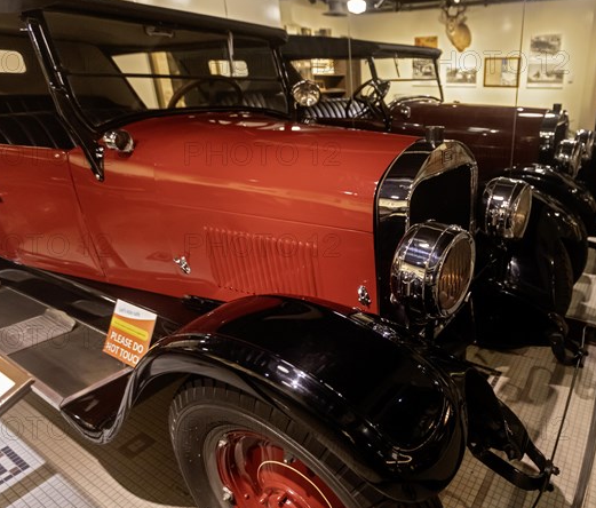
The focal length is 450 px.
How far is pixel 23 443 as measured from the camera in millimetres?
2093

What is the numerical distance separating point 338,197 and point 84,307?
1.58 m

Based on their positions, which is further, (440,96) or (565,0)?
(440,96)

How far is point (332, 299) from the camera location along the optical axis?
157cm

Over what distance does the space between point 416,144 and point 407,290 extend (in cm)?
52

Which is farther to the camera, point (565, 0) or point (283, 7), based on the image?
point (283, 7)

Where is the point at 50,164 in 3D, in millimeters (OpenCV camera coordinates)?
(-1148, -418, 2067)

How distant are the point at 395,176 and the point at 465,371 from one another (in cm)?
60

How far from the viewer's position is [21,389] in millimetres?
1509

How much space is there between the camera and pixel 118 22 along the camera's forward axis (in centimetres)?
205

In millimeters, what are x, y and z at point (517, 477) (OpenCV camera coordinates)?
(599, 610, 1228)

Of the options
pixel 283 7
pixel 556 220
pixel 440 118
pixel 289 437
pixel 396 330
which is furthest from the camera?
pixel 283 7

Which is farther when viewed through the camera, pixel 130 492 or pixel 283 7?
pixel 283 7

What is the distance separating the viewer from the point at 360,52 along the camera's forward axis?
4.12 metres

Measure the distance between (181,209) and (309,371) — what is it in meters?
0.95

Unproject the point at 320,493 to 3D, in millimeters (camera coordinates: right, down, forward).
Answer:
(64, 666, 1250)

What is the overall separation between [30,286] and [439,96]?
393cm

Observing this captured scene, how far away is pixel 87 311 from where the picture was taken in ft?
7.48

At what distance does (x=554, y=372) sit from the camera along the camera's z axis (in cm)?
243

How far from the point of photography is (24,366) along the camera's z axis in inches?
77.8

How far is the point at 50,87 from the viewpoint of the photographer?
6.01 ft

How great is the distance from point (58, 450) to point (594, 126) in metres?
4.38

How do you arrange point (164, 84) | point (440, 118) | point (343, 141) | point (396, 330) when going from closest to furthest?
point (396, 330) → point (343, 141) → point (164, 84) → point (440, 118)
